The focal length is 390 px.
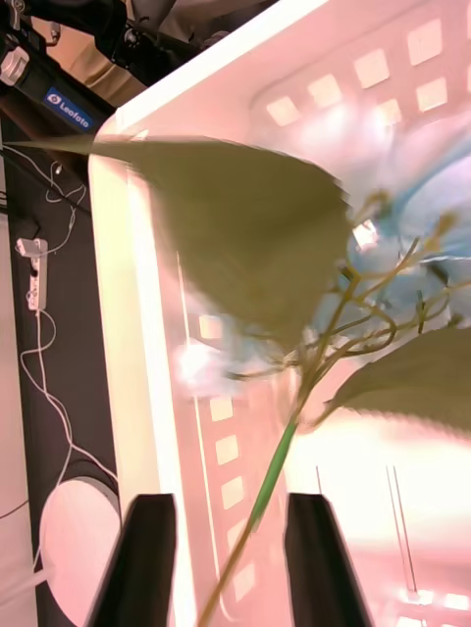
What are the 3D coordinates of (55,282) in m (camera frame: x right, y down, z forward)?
(-0.775, -0.136, 1.672)

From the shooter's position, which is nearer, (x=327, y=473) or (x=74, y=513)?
(x=327, y=473)

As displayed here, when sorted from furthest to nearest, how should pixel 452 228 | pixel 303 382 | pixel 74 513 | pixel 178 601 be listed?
pixel 74 513
pixel 303 382
pixel 452 228
pixel 178 601

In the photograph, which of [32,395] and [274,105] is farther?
[32,395]

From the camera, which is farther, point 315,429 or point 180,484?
point 315,429

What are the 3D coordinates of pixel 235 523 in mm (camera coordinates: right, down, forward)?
(2, 124, 224)

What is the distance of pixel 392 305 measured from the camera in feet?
0.811

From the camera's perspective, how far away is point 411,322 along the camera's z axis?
0.241 metres

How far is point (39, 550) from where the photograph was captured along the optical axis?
1.591 meters

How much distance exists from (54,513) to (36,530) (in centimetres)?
16.7

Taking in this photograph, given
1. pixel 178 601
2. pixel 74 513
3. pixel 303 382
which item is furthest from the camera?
pixel 74 513

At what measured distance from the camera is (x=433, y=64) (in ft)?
0.653

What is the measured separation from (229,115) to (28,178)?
6.348 ft

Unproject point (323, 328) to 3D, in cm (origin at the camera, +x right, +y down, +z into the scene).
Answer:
(6.3, 1.1, 26.8)

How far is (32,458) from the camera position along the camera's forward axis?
66.25 inches

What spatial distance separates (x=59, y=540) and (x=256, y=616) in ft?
5.429

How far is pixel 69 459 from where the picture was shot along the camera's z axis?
5.153ft

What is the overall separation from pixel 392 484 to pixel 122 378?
0.257m

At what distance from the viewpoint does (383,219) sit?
0.253 metres

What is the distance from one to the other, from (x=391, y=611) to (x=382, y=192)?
267 millimetres

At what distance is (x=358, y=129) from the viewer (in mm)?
240

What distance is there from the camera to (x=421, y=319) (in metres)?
0.238

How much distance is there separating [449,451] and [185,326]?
173 mm
